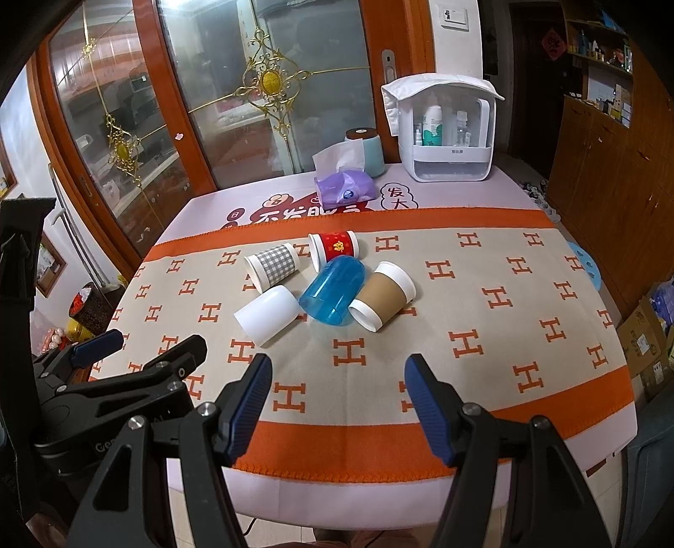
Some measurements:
- How far does the spot at (435, 465) lie from the point of view of this shot?
A) 98 centimetres B) 48 centimetres C) 24 centimetres
- C
- Report the depth value at the spot at (522, 322).
A) 34 centimetres B) 18 centimetres C) 10 centimetres
- A
- Which is nearer to the camera, would you say: the spot at (357, 327) or the spot at (429, 130)?
A) the spot at (429, 130) B) the spot at (357, 327)
- B
- In three-dimensional space, how far apart are the spot at (429, 130) and the spot at (357, 327)?
A) 90 centimetres B) 52 centimetres C) 155 centimetres D) 30 centimetres
- B
- Which sits in front relative to the camera, the spot at (183, 409) or the spot at (267, 260)?
A) the spot at (183, 409) B) the spot at (267, 260)
- A
- Give me the depth of the spot at (124, 317).
A) 85 centimetres B) 48 centimetres C) 152 centimetres
- B
